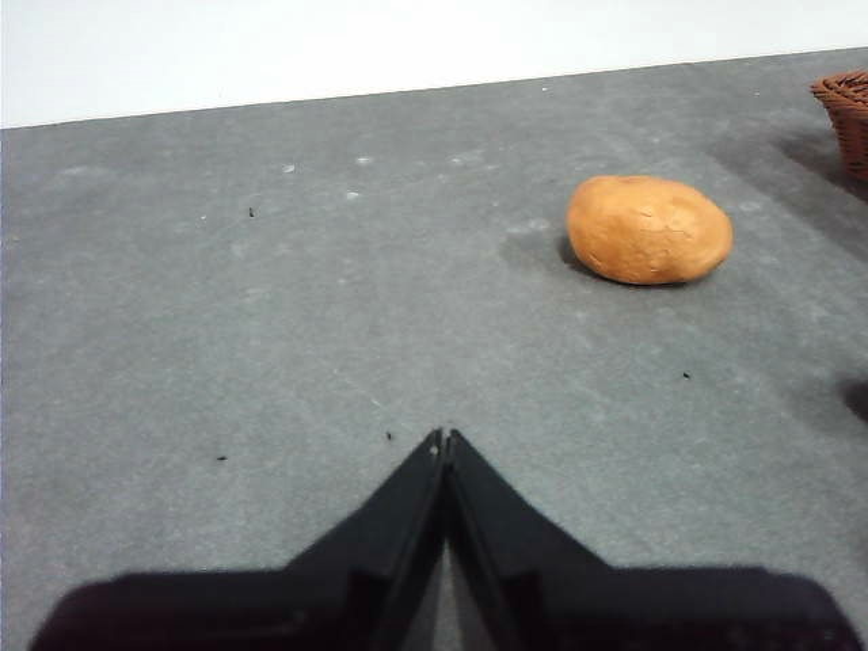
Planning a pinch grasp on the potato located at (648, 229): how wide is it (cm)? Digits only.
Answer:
6
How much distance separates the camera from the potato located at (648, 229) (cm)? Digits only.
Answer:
34
